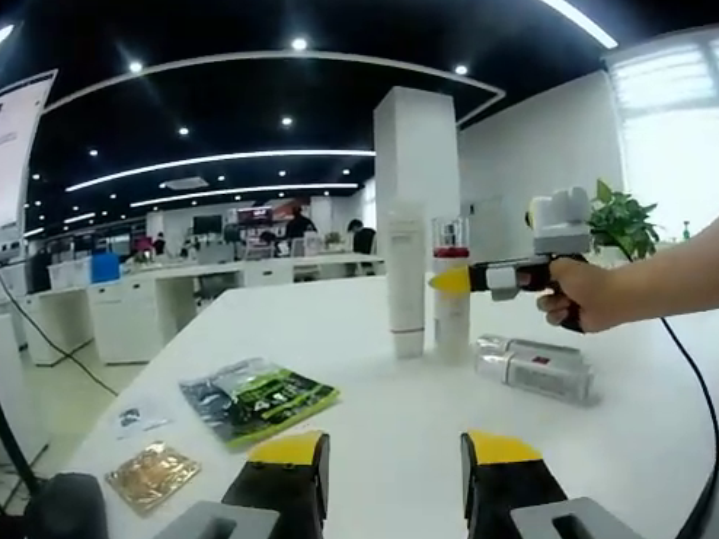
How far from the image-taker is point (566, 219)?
0.872ft

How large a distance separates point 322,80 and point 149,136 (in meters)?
2.588

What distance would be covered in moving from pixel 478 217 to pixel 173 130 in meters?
4.245

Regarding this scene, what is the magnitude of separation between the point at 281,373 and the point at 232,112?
155.29 inches

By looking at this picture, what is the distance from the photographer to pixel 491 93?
2.900 m

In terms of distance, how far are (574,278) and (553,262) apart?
0.091 feet

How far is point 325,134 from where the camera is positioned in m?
4.292

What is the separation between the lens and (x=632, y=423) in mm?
145

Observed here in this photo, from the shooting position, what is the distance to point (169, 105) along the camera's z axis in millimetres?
2743

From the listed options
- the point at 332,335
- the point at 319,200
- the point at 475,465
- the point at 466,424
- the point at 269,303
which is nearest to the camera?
the point at 475,465

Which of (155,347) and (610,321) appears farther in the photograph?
(155,347)

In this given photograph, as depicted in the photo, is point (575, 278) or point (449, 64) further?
point (449, 64)

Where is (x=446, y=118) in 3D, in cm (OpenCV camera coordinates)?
(87.6, -161.8, 290.5)

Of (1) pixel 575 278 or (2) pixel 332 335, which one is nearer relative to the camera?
(1) pixel 575 278

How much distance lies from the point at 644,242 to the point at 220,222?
5.544m

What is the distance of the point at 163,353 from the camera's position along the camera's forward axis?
38.3 centimetres

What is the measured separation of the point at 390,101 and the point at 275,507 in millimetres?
3386

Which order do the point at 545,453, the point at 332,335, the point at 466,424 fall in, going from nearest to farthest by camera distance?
1. the point at 545,453
2. the point at 466,424
3. the point at 332,335

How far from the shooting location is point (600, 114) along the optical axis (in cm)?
183.6

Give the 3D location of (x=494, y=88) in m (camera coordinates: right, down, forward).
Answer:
(1.395, -2.016, 2.705)

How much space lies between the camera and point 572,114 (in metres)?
2.130

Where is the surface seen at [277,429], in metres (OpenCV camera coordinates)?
(-0.067, 0.121, 0.210)

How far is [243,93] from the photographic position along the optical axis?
114.45 inches
